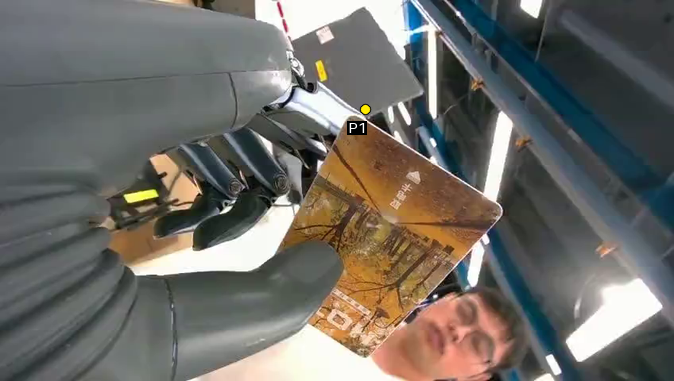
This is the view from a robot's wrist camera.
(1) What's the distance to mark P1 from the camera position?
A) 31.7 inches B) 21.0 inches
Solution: B) 21.0 inches
